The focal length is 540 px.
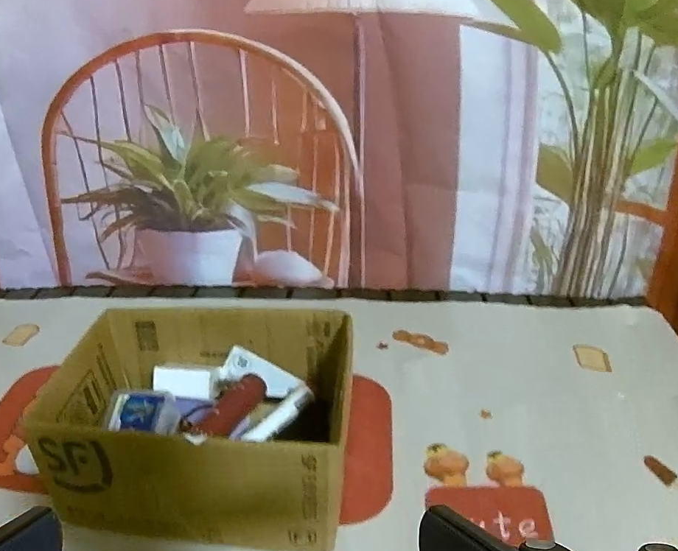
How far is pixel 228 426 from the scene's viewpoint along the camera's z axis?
38.0 cm

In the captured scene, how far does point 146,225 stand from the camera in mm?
692

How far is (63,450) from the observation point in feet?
1.01

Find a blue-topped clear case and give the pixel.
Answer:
[138, 411]

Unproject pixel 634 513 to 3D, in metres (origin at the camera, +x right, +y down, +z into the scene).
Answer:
(0.243, 0.170, 0.364)

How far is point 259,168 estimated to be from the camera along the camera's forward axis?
0.65 meters

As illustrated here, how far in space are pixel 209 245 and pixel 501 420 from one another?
1.379 ft

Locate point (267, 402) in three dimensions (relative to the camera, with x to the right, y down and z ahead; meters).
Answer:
(-0.058, 0.104, 0.442)

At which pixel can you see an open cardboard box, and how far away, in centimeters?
[194, 492], 31.5 centimeters

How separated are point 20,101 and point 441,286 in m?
0.59

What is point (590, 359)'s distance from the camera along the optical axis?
1.826 feet

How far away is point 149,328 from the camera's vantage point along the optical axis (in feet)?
1.45

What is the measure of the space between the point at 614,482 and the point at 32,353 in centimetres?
61.5

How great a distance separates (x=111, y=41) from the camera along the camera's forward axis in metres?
0.58

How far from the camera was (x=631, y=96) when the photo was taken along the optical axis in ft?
1.84

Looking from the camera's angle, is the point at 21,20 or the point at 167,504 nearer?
the point at 167,504

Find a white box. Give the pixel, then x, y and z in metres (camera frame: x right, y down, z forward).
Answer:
(183, 379), at (-0.122, 0.081, 0.417)

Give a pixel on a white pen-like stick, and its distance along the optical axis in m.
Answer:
(278, 420), 0.405 m

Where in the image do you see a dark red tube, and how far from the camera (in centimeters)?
(234, 407), 38.9 centimeters

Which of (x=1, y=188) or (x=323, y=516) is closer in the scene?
(x=323, y=516)

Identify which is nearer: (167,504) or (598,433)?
(167,504)

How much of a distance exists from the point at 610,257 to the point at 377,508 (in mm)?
480
